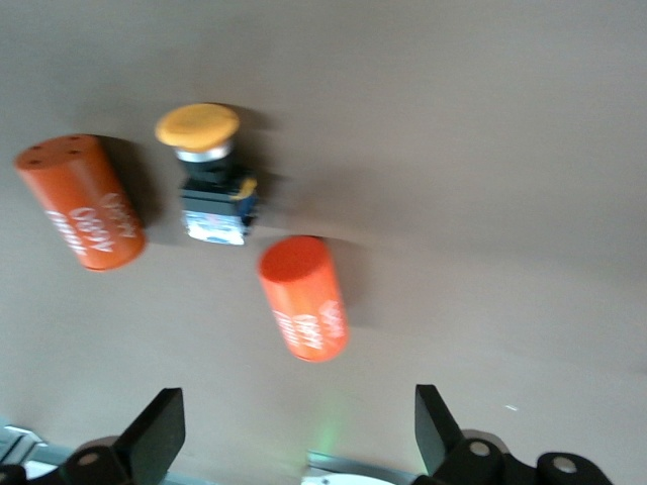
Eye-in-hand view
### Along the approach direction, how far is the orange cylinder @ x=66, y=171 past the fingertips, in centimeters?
6.7 cm

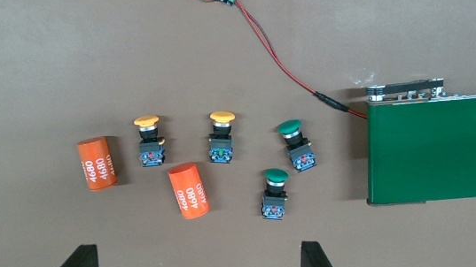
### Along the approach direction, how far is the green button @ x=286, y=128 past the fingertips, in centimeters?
37.6 cm

